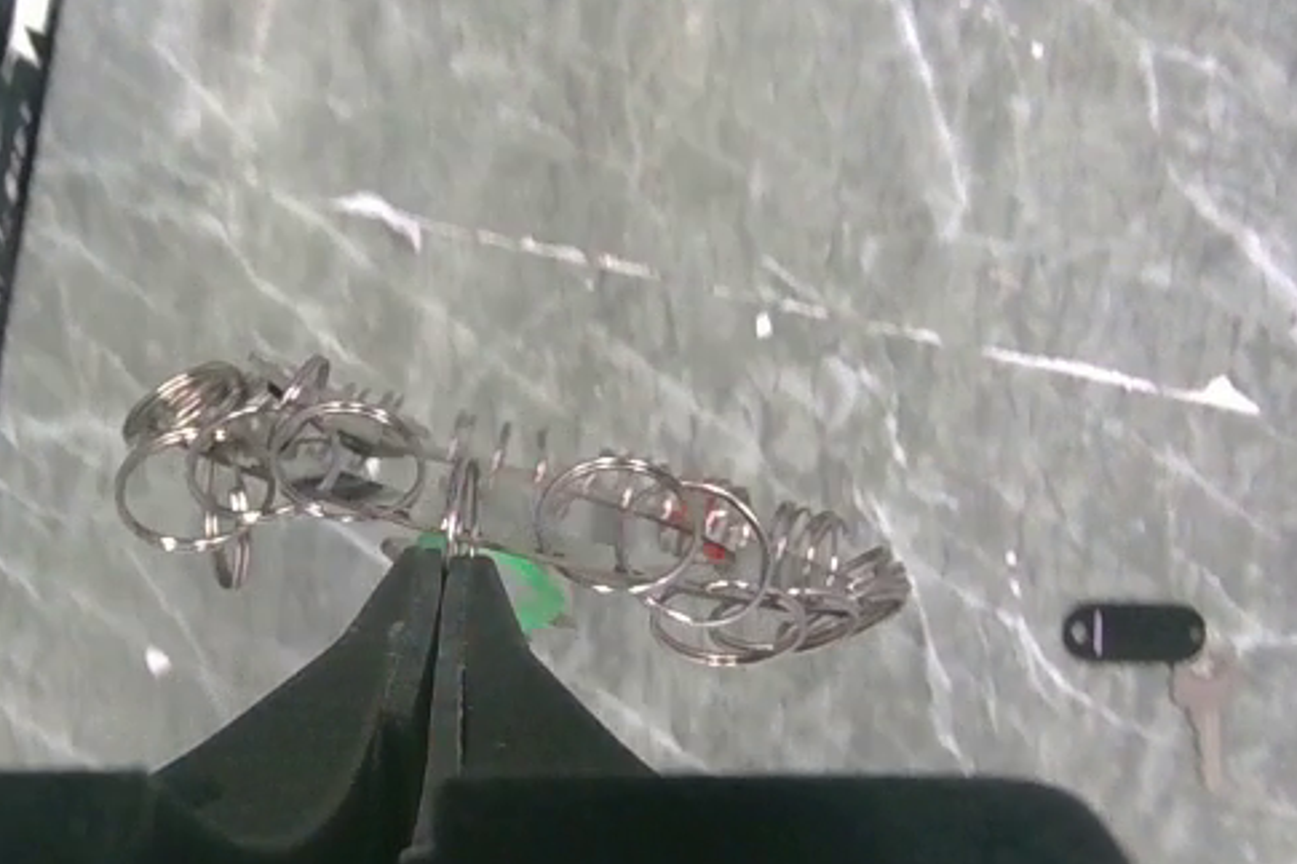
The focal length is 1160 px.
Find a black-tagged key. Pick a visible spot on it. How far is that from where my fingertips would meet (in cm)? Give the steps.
Where the fingertips would meet: pixel (443, 576), depth: about 14.9 cm
Black-tagged key: pixel (1116, 629), depth: about 40.8 cm
Ahead = object depth - fingertip depth = 40.8 - 14.9 = 25.9 cm
Right of the fingertips: about 22.8 cm
Down from the fingertips: about 5.2 cm
Straight-line distance = sqrt(ahead^2 + right^2 + down^2) = sqrt(25.9^2 + 22.8^2 + 5.2^2) = 34.9 cm
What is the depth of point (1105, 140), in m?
0.389
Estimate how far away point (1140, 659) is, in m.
0.408
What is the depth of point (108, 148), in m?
0.393
